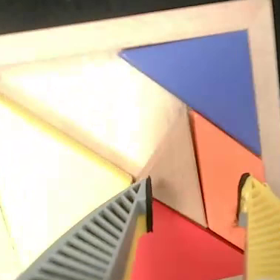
Find the depth of the square wooden tray at pixel (270,98).
=> 13.2 centimetres
What's the camera's distance to the pale yellow triangle at pixel (37,179)?
=> 13.5 centimetres
How do the dark blue triangle at pixel (211,76) and point (87,223) compare, which is closer to the camera?
=> point (87,223)
